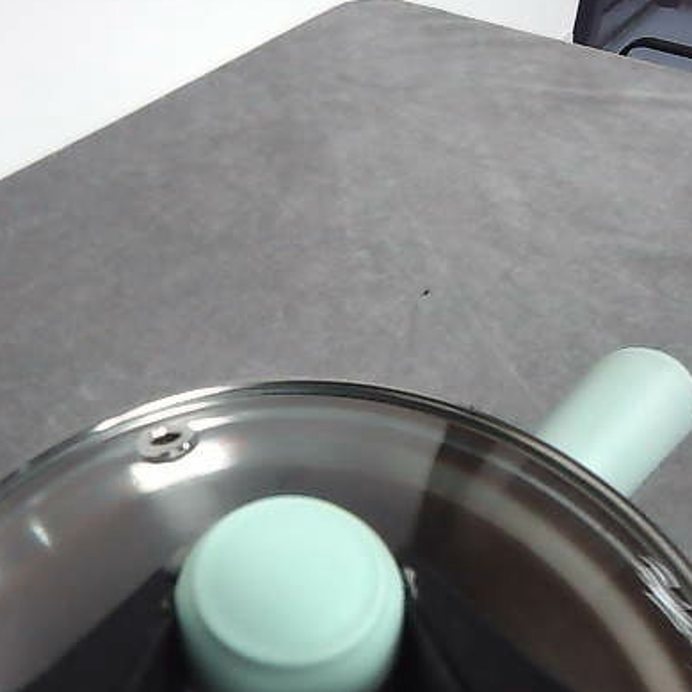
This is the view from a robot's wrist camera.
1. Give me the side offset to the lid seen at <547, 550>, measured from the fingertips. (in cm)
5.2 right
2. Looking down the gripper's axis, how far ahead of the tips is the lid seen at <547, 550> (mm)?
40
